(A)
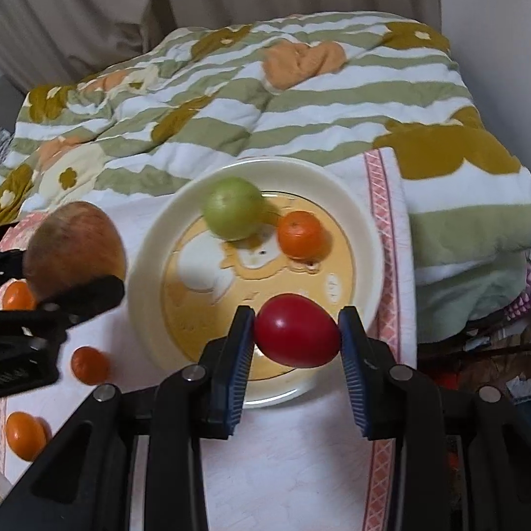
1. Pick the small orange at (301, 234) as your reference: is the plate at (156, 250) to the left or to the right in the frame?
Left.
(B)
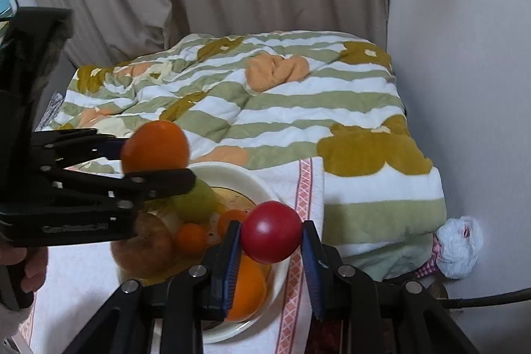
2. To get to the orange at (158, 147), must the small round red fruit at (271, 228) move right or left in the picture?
Left.
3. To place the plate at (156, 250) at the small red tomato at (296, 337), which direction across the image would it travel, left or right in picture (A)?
Right.
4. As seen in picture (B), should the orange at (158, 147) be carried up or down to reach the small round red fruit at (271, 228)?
Down.
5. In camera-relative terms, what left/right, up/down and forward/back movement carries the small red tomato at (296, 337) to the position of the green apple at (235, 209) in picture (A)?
4.5 cm to the left, 5.8 cm up, 11.9 cm forward.
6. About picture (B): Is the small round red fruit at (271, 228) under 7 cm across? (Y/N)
Y.
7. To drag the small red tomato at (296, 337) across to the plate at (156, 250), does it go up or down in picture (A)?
Up.
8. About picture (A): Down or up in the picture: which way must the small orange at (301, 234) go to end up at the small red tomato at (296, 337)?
Down.
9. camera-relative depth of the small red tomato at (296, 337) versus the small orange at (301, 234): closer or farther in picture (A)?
Closer.
